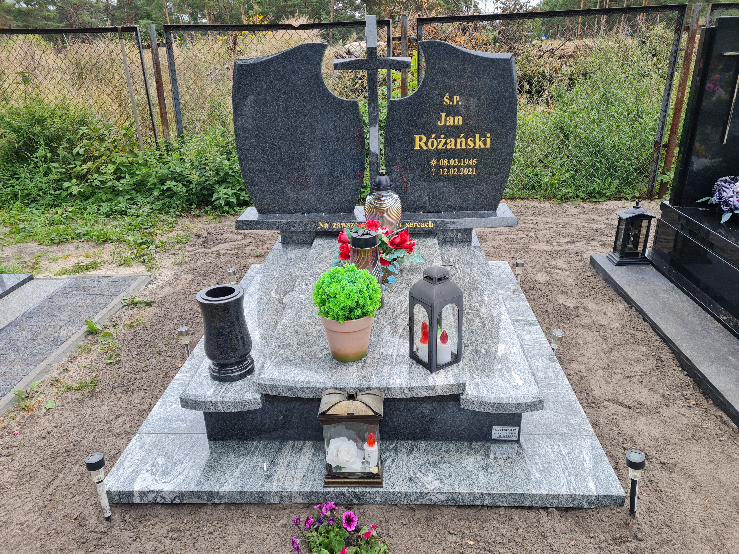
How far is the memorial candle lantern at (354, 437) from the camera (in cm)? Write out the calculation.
Edges: (350, 389), (350, 486)
Actual size: about 33.6 cm
Size in pixels = 486 - 389 = 97 px
Focal length: about 550 px
Depth = focal length * actual size / size in pixels = 550 * 33.6 / 97 = 190.5 cm
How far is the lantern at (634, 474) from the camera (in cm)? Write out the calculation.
Edges: (633, 449), (633, 514)
Actual size: about 21.3 cm
Size in pixels = 514 - 449 = 65 px
Depth = focal length * actual size / size in pixels = 550 * 21.3 / 65 = 180.2 cm
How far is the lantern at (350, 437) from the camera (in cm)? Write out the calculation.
Edges: (352, 389), (352, 486)
Actual size: about 33.8 cm
Size in pixels = 486 - 389 = 97 px
Depth = focal length * actual size / size in pixels = 550 * 33.8 / 97 = 191.6 cm
